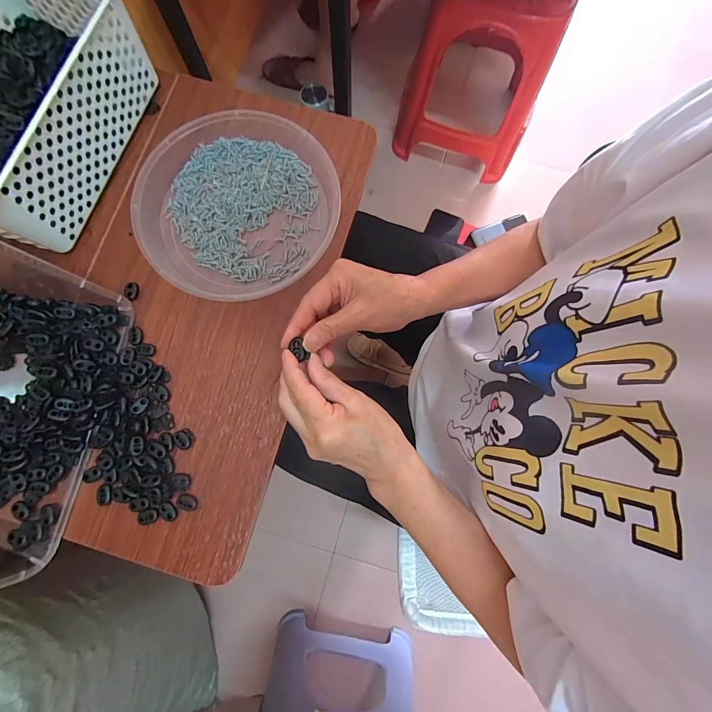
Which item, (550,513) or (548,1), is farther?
(548,1)

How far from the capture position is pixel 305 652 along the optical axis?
703mm

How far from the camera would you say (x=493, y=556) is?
0.29 meters

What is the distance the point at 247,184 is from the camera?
1.438 feet

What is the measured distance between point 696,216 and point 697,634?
200 mm

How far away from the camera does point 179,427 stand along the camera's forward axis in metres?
0.39

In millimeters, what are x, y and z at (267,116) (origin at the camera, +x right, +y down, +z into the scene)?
(-107, -290, 426)

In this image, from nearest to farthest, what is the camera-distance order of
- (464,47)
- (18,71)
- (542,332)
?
(542,332)
(18,71)
(464,47)

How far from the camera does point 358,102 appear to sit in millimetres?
1095

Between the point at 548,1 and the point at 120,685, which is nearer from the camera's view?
the point at 120,685

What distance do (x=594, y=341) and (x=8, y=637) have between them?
0.70 metres

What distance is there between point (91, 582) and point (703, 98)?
2.965 ft

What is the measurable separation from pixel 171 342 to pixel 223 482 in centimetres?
17.3

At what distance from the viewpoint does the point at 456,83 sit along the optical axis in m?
1.06

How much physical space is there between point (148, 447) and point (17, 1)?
568mm

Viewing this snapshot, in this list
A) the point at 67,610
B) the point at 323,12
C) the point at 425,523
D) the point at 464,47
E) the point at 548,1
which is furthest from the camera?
the point at 464,47

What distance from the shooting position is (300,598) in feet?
2.76

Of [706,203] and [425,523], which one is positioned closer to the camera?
[706,203]

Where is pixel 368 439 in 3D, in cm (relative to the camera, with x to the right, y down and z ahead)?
(1.0, 6.6, 27.8)

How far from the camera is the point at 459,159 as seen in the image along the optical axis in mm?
1033

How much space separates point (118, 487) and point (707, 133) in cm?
55.2

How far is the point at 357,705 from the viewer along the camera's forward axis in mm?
617

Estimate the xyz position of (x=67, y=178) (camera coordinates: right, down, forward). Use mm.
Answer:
(-318, -195, 388)
